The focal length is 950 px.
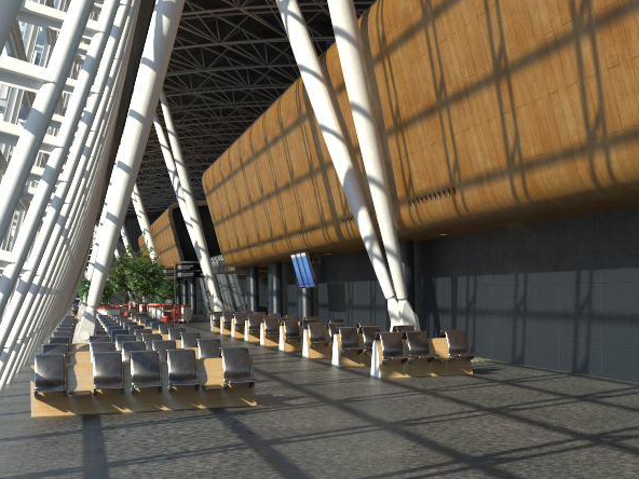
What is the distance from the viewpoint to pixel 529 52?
15.3m

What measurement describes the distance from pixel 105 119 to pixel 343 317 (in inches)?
753

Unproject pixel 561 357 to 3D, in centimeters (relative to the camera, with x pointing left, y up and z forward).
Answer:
(-485, -237, 1890)

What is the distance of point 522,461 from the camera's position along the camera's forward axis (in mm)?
9164

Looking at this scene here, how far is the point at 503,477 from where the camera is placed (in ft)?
27.5

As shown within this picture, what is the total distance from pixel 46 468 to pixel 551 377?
10849mm

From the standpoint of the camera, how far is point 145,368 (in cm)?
1389

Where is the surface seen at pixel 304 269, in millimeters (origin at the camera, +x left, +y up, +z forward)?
(520, -1082, 34167)

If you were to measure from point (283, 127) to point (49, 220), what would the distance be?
20.5 m

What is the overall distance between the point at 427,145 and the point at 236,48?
1760 inches

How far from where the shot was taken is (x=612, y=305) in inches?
674

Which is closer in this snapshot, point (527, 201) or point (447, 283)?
point (527, 201)

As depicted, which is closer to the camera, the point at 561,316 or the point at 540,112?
the point at 540,112

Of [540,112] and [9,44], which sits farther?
[540,112]

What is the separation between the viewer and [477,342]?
22.9 m

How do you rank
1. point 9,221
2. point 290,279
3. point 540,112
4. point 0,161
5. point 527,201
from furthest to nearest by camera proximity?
point 290,279
point 527,201
point 540,112
point 0,161
point 9,221

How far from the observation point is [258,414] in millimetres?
13092

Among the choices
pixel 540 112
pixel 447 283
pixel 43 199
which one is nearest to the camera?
pixel 43 199

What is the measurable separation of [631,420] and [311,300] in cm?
2667

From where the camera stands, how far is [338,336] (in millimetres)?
21244

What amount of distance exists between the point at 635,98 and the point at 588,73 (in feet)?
3.60

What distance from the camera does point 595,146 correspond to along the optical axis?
14.1 metres

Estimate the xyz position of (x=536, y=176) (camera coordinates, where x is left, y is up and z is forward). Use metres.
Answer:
(-3.63, 1.04, 15.98)
